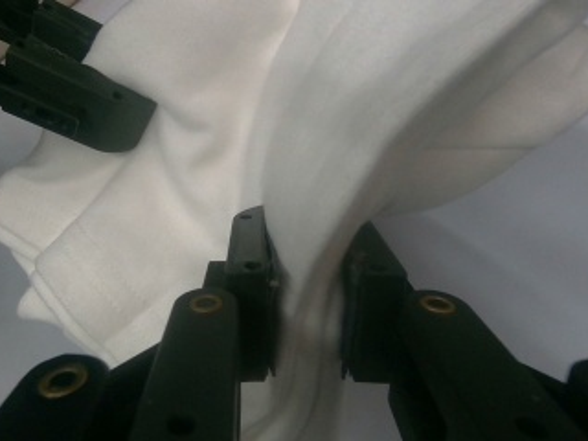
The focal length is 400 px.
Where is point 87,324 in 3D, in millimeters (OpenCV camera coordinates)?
(-52, 26, 96)

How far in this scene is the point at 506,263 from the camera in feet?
0.577

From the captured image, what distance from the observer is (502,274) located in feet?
0.571

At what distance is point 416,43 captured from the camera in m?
0.076

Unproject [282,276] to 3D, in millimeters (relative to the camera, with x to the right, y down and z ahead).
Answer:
(-3, 11, 81)

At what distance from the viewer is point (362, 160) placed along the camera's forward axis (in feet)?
0.244

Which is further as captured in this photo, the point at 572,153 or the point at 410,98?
the point at 572,153

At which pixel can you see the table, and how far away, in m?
[559, 304], 0.166 m

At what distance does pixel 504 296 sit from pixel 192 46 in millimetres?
152

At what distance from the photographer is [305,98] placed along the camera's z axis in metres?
0.087

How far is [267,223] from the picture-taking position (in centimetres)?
8.9

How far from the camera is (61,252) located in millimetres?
101

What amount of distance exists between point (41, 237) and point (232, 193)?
5.8cm

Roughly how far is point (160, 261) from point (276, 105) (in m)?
0.050

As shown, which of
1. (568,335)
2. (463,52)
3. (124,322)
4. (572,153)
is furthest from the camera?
(572,153)

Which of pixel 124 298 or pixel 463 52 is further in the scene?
pixel 124 298

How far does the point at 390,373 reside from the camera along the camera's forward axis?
0.078 m

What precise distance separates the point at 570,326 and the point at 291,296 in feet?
0.451
